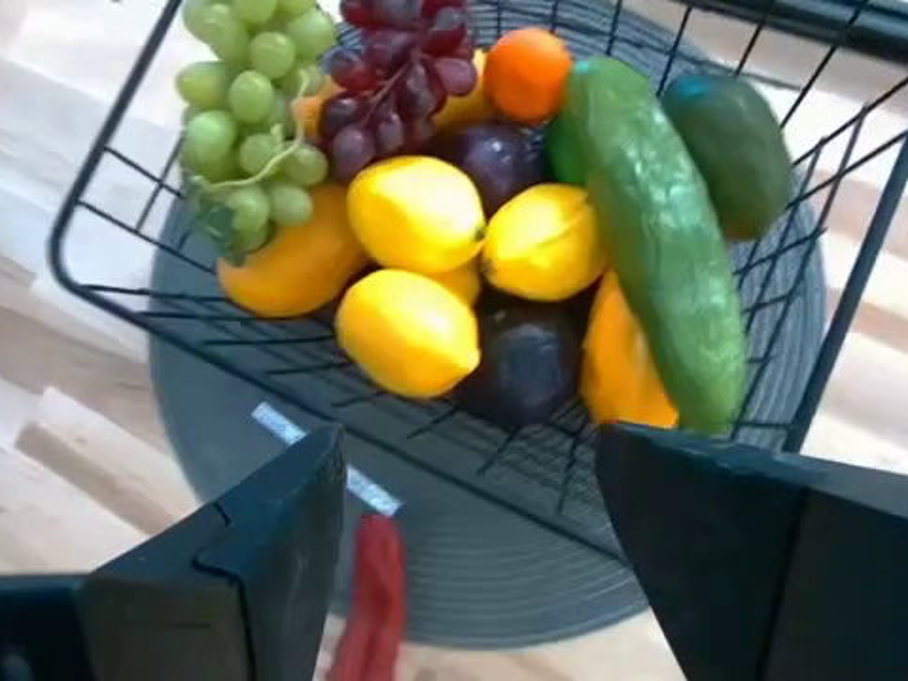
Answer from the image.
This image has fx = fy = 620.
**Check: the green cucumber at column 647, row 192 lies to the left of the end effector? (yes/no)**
No.

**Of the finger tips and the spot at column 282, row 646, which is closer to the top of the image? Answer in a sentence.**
The finger tips are closer to the top edge than the spot at column 282, row 646.

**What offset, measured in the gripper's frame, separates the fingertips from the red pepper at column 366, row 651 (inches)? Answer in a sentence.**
The move is 1.4 inches left, 7.3 inches down and 4.9 inches forward.

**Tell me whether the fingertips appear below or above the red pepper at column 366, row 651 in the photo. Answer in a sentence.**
The fingertips appear above the red pepper at column 366, row 651 in the photo.

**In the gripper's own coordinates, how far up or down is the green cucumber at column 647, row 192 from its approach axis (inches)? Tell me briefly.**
Move 1.0 inches up.

